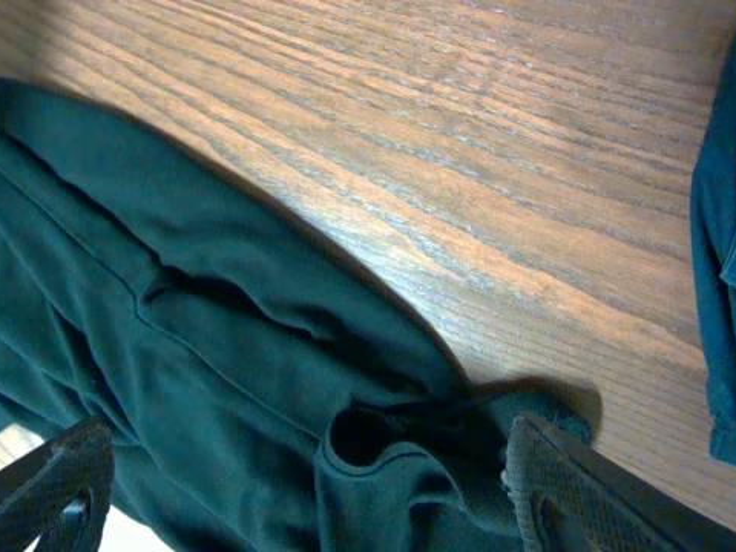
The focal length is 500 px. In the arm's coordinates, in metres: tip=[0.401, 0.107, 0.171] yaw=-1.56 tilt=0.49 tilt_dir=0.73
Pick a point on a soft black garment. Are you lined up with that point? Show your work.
Soft black garment: pixel (135, 304)
Going straight down, the gripper lands at: (419, 317)
Error right in the picture: about -0.164 m
Error up in the picture: about 0.002 m
Picture right, in the arm's axes = (cos(yaw), sin(yaw)) = (cos(-1.56), sin(-1.56)) = (0.011, -1.000)
Picture up, in the arm's axes = (-sin(yaw), cos(yaw)) = (1.000, 0.011)
Move = error right * picture right + error up * picture up = -0.164 * (0.011, -1.000) + 0.002 * (1.000, 0.011) = (0.000, 0.164) m
Target = tip + move = (0.401, 0.107) + (0.000, 0.164) = (0.401, 0.271) m
Length of the move = sqrt(0.000^2 + 0.164^2) = 0.164 m
Lined up (within 0.02 m)? 0.164 >= 0.02, so no
